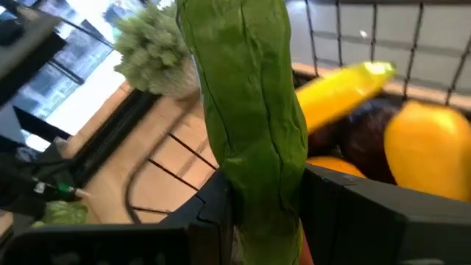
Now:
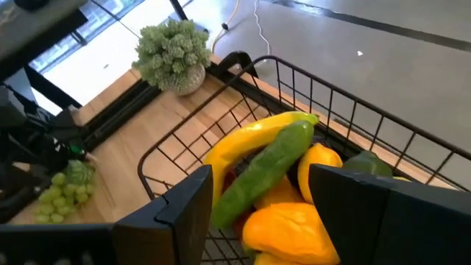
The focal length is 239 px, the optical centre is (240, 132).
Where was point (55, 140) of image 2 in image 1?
[37, 181]
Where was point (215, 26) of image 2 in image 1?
hidden
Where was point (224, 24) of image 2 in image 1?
hidden
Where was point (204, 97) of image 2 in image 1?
hidden
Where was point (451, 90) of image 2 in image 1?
out of view
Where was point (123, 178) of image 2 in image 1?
[123, 213]
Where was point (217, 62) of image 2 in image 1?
hidden
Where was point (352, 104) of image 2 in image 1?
hidden
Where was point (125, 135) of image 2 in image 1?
[120, 159]
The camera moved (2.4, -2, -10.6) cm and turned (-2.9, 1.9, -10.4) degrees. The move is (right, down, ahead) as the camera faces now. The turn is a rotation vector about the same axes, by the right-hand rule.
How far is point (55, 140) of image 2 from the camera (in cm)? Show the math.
In image 1: (37, 181)
Lens distortion: small
With the camera's turn undone = (37, 181) rotated by (2.9, -1.9, 10.4) degrees = (19, 131)
Parallax in x = 19 - 55 = -36 px
Pixels from centre = 19 - 240 = -221 px
Depth = (focal length * move right - pixels from centre * move ahead) / parallax = (239 * 2.4 - (-221) * (-10.6)) / (-36) = (573.6 - 2342.6) / (-36) = -1769 / (-36) = 49.1 cm
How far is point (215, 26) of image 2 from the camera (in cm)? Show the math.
In image 1: hidden, so can't triangulate
Depth: about 230.5 cm
